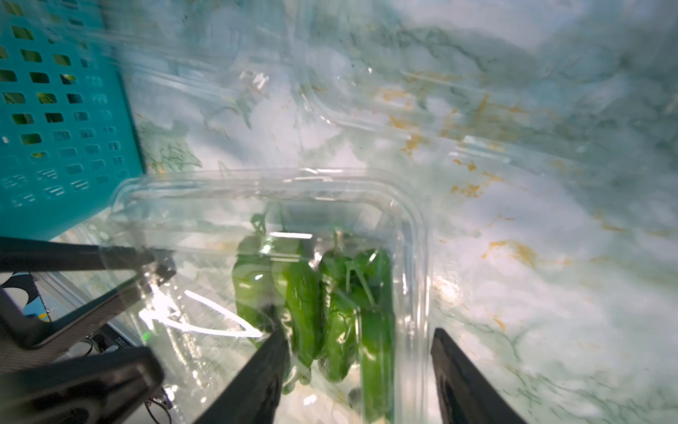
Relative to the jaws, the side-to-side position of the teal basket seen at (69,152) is twenty centimetres to the left.
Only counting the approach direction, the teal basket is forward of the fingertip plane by ten centimetres.
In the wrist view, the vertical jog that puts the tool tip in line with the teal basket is five centimetres up.
